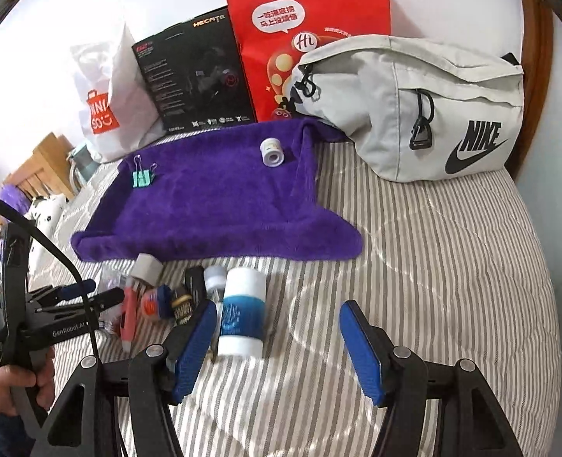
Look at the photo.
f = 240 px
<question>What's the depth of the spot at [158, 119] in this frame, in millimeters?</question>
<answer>440</answer>
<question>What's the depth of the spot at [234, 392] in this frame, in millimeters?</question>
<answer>164</answer>
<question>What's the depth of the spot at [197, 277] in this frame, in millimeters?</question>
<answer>229</answer>
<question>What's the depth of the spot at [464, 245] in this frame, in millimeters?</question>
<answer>211</answer>
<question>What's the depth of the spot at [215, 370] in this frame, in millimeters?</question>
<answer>178</answer>
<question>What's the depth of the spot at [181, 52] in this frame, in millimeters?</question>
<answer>309</answer>
